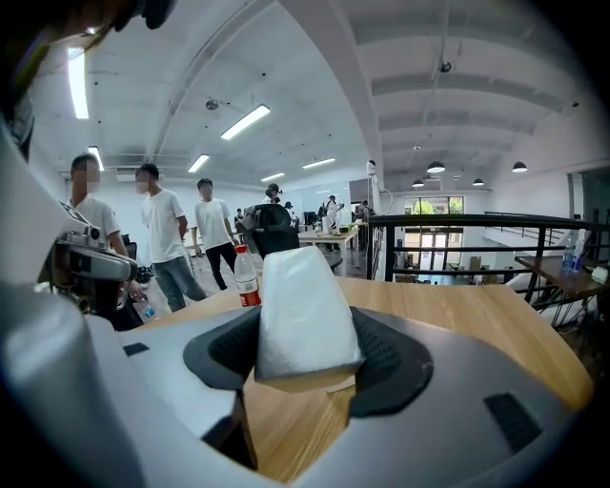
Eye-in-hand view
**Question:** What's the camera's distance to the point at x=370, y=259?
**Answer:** 1.04 m

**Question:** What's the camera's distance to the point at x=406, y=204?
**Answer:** 4.93 m

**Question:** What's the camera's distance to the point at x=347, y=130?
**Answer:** 3.50 m

